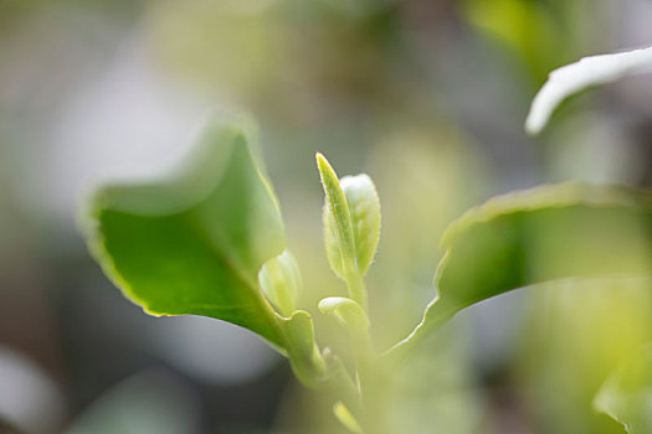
[INFO] the pale green bud tip at (363, 217) range from camera (centimeters): 12.1
[INFO] the spot at (564, 194) observed depth (centimeters): 11.4
[INFO] the pale green bud tip at (363, 217) to the curled leaf at (195, 233) dist (centimeters): 1.9
